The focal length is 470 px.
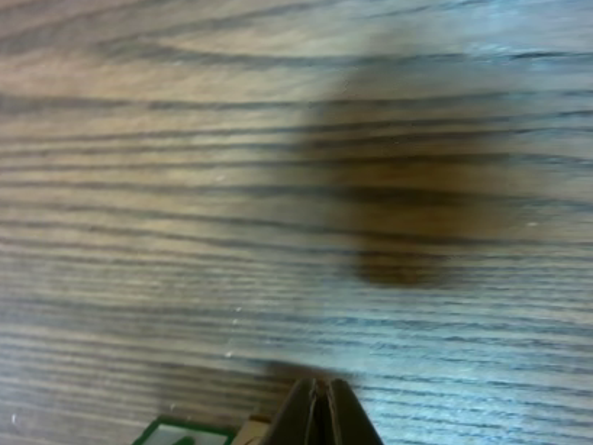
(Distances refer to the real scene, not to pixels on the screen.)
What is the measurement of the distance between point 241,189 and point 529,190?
0.070 m

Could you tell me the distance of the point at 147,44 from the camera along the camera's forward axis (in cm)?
12.2

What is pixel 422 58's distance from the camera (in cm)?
10.5

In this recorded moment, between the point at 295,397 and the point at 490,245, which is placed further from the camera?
the point at 490,245

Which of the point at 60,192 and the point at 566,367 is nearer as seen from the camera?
the point at 566,367

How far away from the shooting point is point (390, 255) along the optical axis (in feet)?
0.383

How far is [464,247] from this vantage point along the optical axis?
111mm

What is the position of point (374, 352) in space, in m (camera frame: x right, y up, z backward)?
(0.021, -0.035, -0.124)

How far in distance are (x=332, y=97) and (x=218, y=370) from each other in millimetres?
84

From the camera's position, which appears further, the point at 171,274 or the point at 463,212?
the point at 171,274

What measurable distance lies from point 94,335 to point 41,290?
0.88 inches

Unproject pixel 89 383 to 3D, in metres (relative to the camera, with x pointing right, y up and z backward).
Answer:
(-0.067, -0.052, -0.154)

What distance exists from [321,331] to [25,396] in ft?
0.361

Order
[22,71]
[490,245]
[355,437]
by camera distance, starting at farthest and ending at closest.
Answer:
[22,71], [490,245], [355,437]

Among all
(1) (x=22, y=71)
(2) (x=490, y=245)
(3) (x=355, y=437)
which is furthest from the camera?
(1) (x=22, y=71)

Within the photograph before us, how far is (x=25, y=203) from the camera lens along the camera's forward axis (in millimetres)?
144

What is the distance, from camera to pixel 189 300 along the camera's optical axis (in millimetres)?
136

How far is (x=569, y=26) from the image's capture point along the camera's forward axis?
9.5 cm

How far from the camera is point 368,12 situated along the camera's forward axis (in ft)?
0.347

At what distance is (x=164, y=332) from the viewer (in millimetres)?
141

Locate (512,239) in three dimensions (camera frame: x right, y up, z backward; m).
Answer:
(0.051, -0.004, -0.108)

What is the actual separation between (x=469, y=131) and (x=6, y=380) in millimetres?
168

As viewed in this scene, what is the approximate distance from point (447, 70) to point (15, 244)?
0.443 ft
